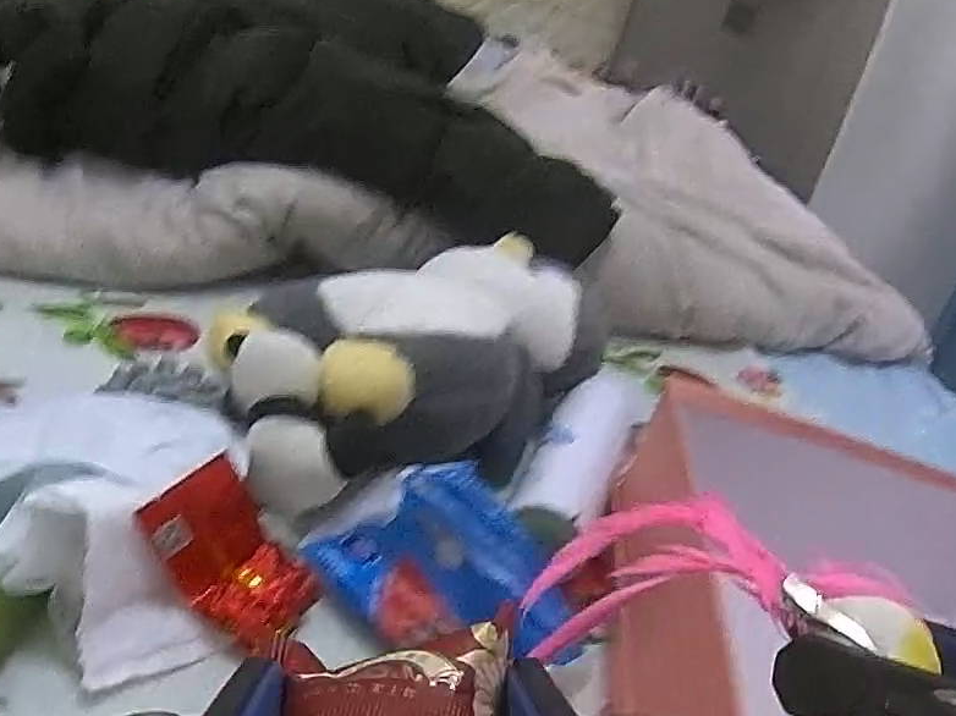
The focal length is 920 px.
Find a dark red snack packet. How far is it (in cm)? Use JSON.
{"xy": [236, 578], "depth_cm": 45.0}
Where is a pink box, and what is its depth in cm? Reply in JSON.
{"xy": [691, 650], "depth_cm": 39.4}
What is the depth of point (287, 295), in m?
0.597
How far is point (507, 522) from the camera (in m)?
0.480
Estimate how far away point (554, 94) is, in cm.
122.6
